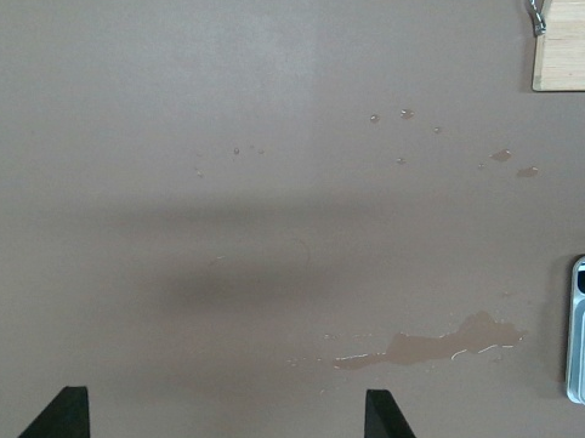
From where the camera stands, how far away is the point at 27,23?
1.572 feet

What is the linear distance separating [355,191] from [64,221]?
0.34 metres

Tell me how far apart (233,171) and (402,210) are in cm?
20.6

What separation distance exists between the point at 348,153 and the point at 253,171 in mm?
113

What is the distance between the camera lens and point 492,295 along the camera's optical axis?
611 mm

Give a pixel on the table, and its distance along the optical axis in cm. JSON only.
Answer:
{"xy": [228, 437], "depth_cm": 61.4}

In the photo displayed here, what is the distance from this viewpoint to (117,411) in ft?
1.93

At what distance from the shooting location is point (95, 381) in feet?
1.89

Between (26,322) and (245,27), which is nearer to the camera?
(245,27)

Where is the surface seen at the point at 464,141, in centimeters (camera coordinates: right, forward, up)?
(19.9, 56.2, 9.0)

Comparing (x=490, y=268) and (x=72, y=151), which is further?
(x=490, y=268)

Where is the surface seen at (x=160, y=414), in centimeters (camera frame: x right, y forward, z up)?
(-17.1, 59.6, -25.4)

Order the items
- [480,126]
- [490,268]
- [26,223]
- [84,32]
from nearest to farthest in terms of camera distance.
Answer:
1. [84,32]
2. [26,223]
3. [480,126]
4. [490,268]

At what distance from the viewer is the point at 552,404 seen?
2.154 feet

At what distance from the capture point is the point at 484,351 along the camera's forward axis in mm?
627

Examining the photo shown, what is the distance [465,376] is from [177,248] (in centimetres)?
41.1

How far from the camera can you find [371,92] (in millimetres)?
538

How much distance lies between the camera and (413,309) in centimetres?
60.3
